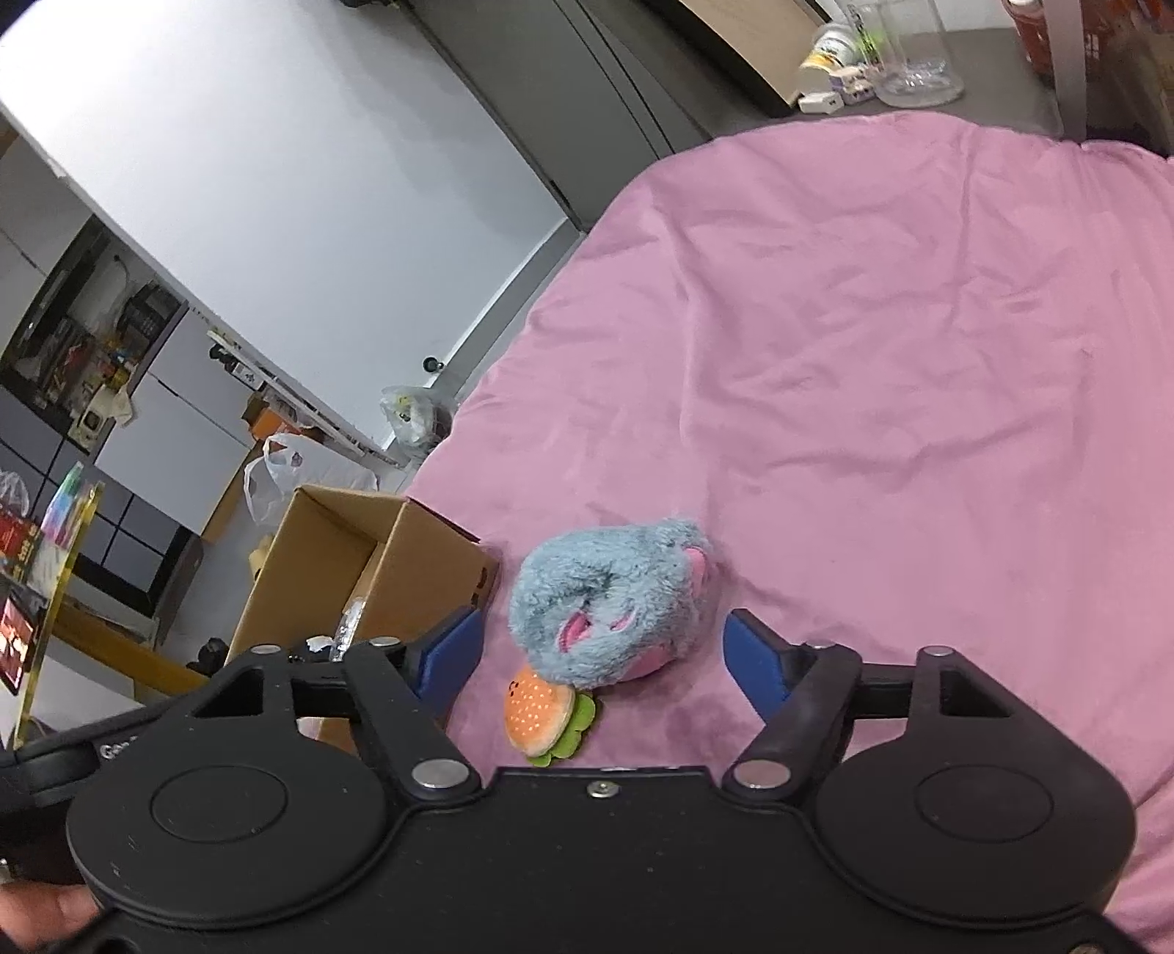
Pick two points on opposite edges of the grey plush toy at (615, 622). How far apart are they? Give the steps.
Real size: about 6.8 cm
Opposite edges: (602, 528), (623, 680)
Size in pixels = sqrt((623 - 602)^2 + (680 - 528)^2) = 153 px
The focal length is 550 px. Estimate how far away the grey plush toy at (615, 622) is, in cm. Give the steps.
Depth = focal length * real size / size in pixels = 550 * 6.8 / 153 = 24.4 cm
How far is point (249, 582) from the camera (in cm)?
163.7
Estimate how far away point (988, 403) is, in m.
0.225
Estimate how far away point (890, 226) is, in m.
0.316
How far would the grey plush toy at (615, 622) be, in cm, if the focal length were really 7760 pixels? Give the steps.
Depth = focal length * real size / size in pixels = 7760 * 6.8 / 153 = 344.9 cm
